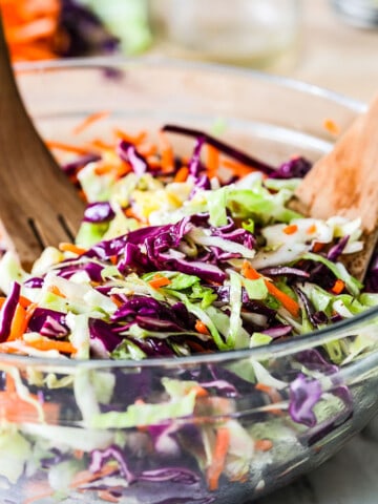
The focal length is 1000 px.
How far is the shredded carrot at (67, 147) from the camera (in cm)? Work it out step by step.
Edges: (46, 145), (95, 154)
Real size ≈ 3.9 cm
Size in the image = sqrt((95 - 46)^2 + (154 - 145)^2) = 50 px
Depth = focal length * real size / size in the image = 1000 * 3.9 / 50 = 78.0 cm
